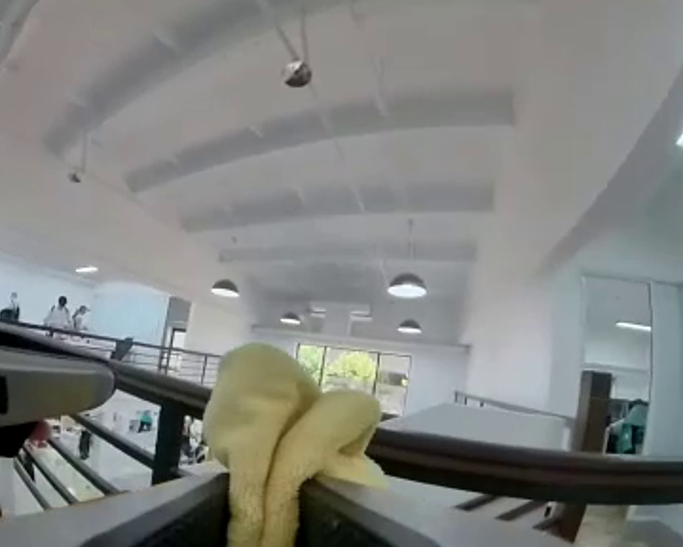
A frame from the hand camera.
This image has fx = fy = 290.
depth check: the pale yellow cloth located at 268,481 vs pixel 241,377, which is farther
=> pixel 241,377
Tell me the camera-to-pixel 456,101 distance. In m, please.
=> approximately 2.80 m
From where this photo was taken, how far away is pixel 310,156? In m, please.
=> approximately 3.61 m
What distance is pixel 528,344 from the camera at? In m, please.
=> approximately 2.94 m
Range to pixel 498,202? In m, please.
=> approximately 3.78 m
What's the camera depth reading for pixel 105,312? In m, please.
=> approximately 4.61 m
